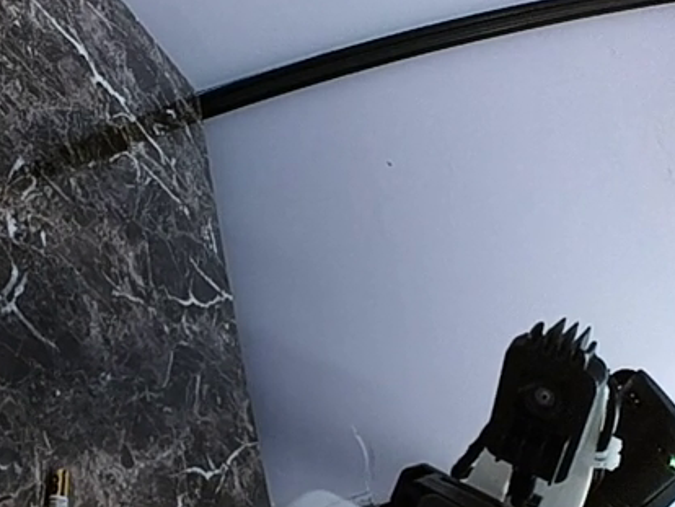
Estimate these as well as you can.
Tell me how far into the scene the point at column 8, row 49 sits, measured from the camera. The z-distance from the camera to the point at column 8, row 49 is 31.0 cm.
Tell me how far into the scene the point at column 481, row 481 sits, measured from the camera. The z-distance from the camera to the point at column 481, row 481 is 21.8 cm.
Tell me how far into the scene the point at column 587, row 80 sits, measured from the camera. The z-distance from the camera to the point at column 587, row 80 is 74.4 cm.
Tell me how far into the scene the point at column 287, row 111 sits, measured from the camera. The z-distance from the camera to the point at column 287, row 111 is 81.1 cm.
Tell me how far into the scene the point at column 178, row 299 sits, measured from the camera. The z-distance from the camera to the point at column 178, row 299 is 49.9 cm.
